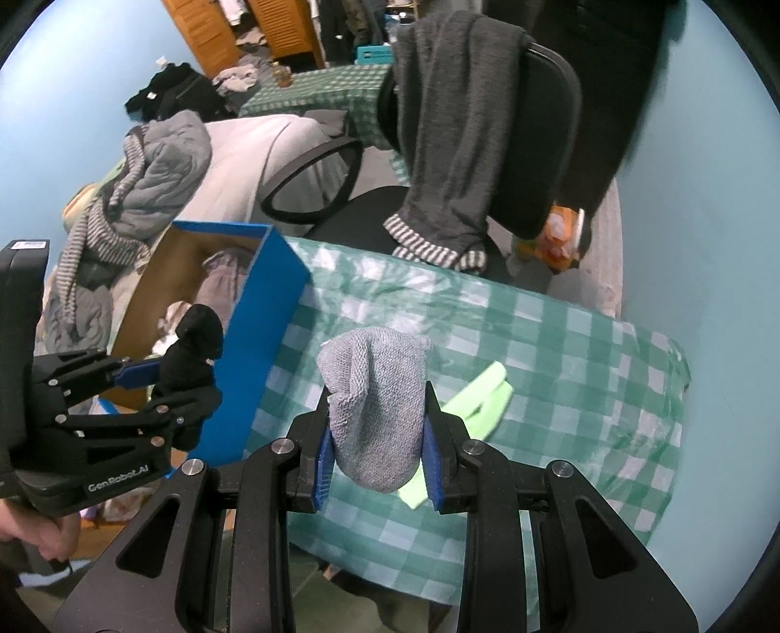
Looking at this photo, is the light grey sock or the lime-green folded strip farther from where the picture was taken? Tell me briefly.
The lime-green folded strip is further.
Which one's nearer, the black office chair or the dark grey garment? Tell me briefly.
The black office chair, it seems.
